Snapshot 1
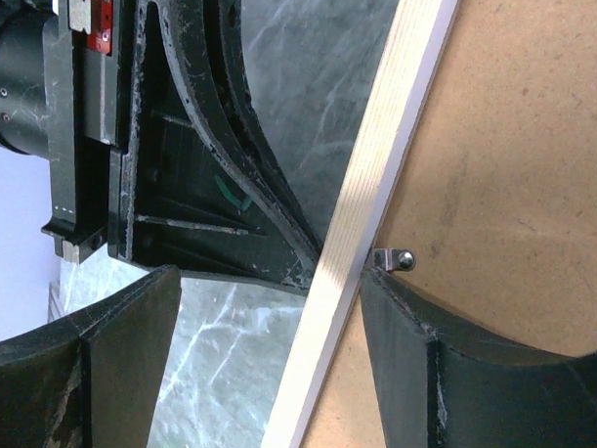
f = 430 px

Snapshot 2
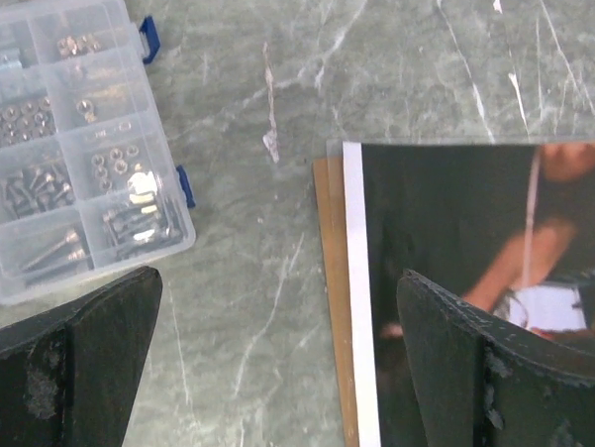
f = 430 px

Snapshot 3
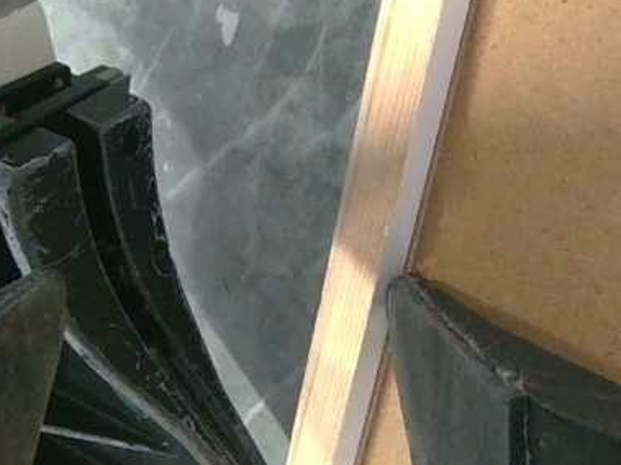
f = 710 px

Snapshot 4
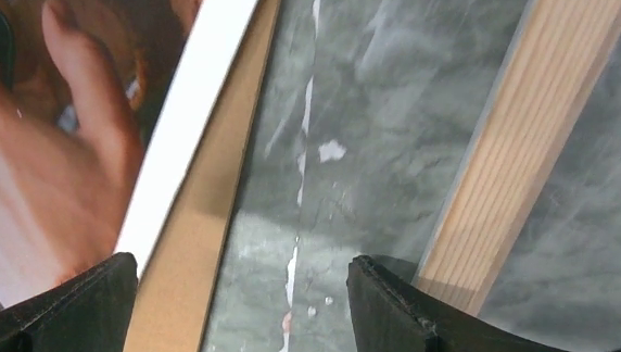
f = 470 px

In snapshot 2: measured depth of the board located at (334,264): 33.6 centimeters
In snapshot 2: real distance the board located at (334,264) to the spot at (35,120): 23.6 centimeters
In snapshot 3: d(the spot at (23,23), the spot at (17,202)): 4.8 centimeters
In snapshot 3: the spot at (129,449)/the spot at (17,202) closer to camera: the spot at (17,202)
